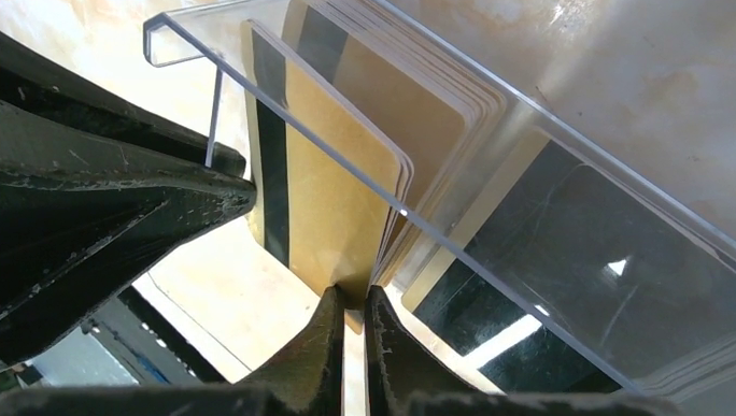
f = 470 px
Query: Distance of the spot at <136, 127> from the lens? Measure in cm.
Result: About 12.0 cm
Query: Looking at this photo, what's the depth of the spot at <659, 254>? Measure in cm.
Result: About 11.5 cm
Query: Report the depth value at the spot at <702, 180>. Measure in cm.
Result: About 10.6 cm
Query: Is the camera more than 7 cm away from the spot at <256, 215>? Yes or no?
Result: Yes
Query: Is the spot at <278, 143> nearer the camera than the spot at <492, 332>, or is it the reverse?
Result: The spot at <278, 143>
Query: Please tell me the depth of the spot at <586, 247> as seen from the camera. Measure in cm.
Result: About 12.2 cm
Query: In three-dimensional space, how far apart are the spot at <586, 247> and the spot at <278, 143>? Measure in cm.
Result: About 8.6 cm
